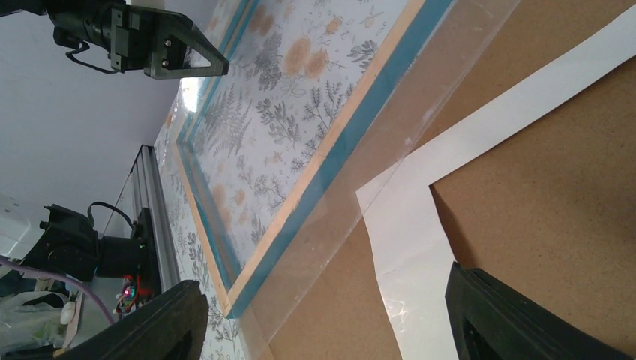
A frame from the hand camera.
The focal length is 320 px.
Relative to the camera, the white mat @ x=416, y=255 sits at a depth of 181 millimeters.
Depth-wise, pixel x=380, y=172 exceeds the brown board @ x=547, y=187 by 72 millimeters.
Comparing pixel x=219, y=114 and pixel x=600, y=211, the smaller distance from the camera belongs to pixel x=600, y=211.
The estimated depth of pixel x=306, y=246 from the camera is 253 millimeters.
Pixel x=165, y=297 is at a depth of 78 millimeters.
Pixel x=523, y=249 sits 147 millimeters from the camera.
